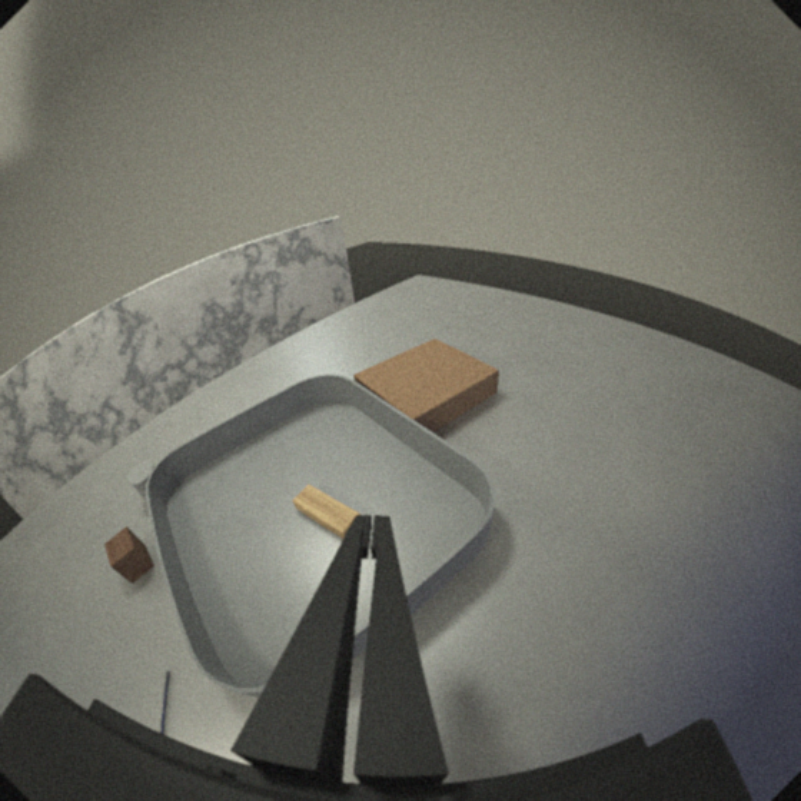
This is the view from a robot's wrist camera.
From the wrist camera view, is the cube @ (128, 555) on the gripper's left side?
Yes
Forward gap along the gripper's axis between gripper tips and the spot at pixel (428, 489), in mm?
Approximately 110 mm
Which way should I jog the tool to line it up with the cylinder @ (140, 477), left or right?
Left
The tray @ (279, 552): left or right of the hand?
Left
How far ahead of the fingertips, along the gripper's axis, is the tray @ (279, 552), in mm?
Approximately 64 mm
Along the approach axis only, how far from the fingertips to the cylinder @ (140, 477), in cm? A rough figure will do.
Approximately 10 cm
